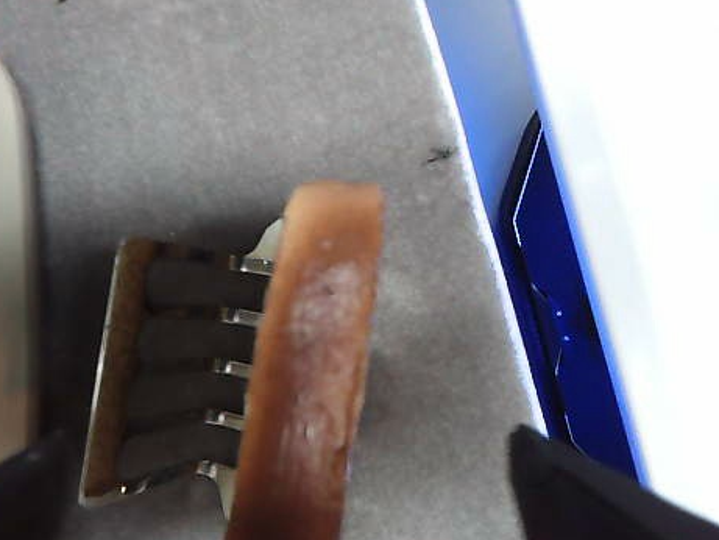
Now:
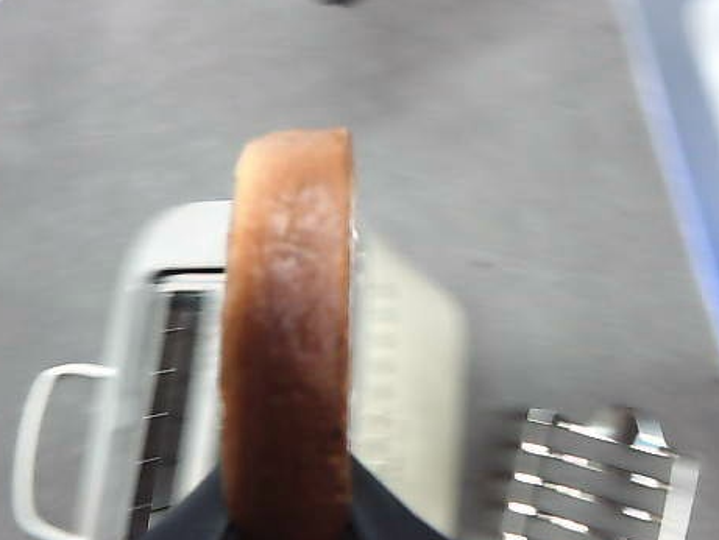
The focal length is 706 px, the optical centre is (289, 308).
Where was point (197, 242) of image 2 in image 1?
out of view
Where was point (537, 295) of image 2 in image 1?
[154, 42]
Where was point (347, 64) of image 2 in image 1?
out of view
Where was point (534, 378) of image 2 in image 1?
[162, 188]
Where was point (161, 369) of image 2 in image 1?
out of view
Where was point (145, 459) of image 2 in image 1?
out of view
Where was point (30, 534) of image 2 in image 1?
out of view
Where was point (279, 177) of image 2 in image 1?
moved
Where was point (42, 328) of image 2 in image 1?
out of view
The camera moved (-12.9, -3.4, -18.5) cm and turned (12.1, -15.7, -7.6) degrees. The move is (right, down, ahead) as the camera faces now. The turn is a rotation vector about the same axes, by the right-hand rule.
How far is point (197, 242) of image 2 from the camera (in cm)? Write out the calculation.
Same point in image 1: out of view, so can't triangulate
Depth by eye ≈ 39.5 cm
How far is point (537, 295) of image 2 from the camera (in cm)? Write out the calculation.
Same point in image 1: (154, 42)
Lens distortion: small
Corrected for the turn = (154, 42) rotated by (-12.1, 15.7, 7.6) degrees = (376, 202)
Disparity in x = 376 - 537 = -161 px
Pixels from centre = 376 - 289 = 87 px
Depth = (focal length × move right - pixels from centre × move ahead) / disparity = (706 × (-12.9) - 87 × (-18.5)) / (-161) = (-9107.4 - (-1609.5)) / (-161) = -7497.9 / (-161) = 46.6 cm
